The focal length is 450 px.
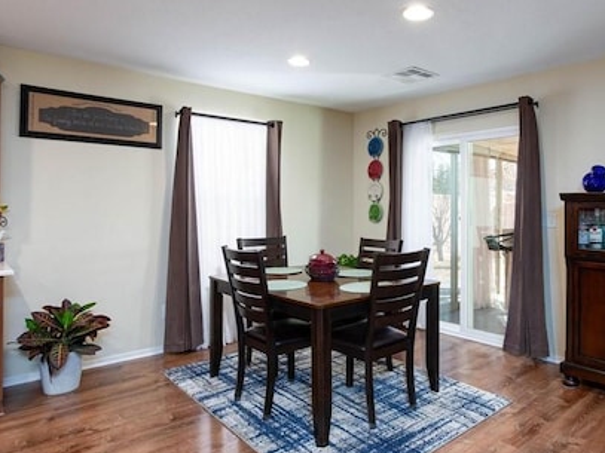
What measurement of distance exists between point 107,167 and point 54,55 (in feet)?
2.91

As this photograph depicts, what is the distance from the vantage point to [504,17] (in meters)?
2.53

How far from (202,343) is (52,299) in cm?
122

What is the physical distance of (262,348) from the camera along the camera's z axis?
9.41 ft

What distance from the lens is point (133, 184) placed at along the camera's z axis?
4.04 m

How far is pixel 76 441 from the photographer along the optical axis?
8.92 ft

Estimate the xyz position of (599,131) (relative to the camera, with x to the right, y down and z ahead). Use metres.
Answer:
(2.29, -0.73, 3.17)

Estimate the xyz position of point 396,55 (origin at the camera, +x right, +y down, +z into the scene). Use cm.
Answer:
(72, -129, 330)

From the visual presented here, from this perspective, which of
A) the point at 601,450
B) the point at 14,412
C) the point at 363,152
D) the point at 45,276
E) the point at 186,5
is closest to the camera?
the point at 601,450

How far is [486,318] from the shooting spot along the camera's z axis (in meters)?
4.20

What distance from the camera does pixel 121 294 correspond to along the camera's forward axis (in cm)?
403

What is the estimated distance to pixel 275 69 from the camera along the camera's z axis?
3754mm

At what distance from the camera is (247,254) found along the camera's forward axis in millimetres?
2731

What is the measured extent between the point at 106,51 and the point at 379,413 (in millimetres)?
3166

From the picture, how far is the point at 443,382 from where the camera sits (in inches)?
127

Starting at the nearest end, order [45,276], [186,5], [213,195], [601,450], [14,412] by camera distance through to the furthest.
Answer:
1. [601,450]
2. [186,5]
3. [14,412]
4. [45,276]
5. [213,195]

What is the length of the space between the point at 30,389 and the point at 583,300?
3.92 meters

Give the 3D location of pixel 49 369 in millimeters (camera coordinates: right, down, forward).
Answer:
(-1656, 948, 3365)

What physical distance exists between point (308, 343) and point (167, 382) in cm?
126

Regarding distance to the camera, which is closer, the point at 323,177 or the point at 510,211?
the point at 510,211

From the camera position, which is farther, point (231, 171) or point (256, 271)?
point (231, 171)

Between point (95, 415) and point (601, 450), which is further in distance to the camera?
point (95, 415)

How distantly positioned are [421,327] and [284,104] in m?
2.76
